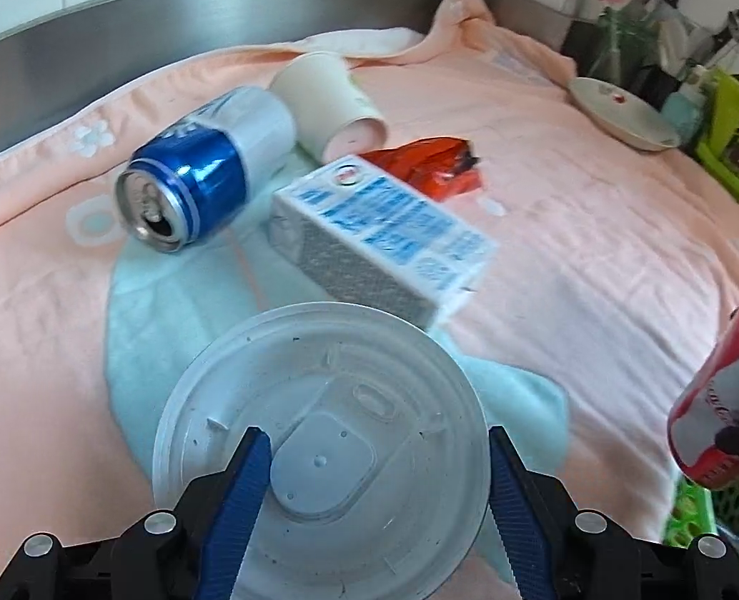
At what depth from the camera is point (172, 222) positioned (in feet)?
0.696

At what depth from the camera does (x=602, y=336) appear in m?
0.255

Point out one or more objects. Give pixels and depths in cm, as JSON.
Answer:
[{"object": "white plastic lid", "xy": [319, 470], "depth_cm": 12.1}]

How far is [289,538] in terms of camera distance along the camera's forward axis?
0.111 meters

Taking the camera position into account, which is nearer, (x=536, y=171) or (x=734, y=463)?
(x=734, y=463)

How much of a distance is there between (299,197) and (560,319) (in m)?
0.172

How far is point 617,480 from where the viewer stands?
19.0 cm

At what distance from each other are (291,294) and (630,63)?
712 mm

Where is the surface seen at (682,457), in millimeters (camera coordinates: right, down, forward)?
(145, 71, 156)

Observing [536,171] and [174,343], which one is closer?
[174,343]

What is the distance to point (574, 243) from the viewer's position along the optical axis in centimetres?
31.3

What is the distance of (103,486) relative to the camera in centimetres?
14.9

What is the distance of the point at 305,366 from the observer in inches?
5.48

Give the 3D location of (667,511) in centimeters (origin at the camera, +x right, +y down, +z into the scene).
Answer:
(16.8, 11.6, 18.5)

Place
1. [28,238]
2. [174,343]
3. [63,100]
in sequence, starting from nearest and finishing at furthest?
[174,343], [28,238], [63,100]

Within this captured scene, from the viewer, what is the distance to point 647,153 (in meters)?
0.504

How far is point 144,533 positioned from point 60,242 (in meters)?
0.238

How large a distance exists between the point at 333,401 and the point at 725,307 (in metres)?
0.404
